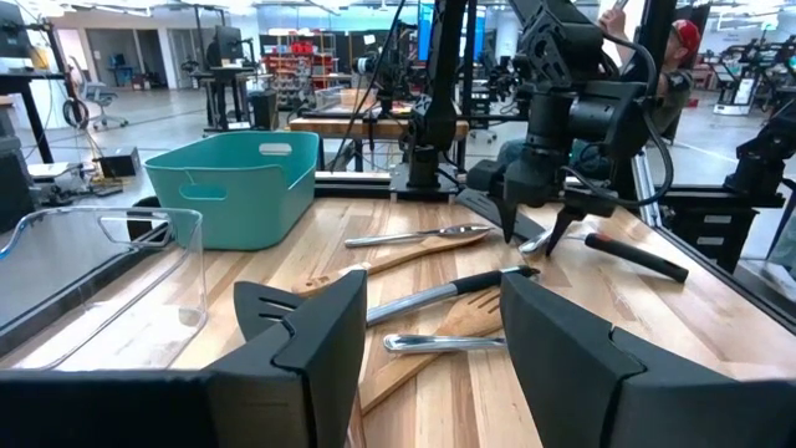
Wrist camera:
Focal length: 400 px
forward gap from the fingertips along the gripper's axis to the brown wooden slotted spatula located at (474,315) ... 0.25 metres
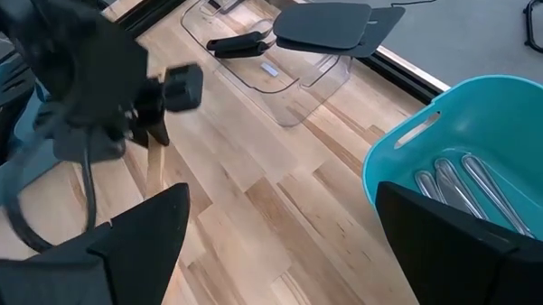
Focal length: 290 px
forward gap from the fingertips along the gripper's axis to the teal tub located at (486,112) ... 0.21 metres
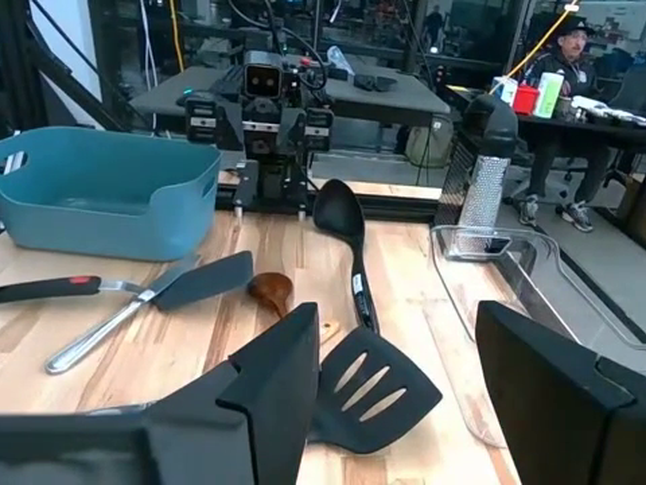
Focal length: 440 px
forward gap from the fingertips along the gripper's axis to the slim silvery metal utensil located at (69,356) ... 0.26 metres
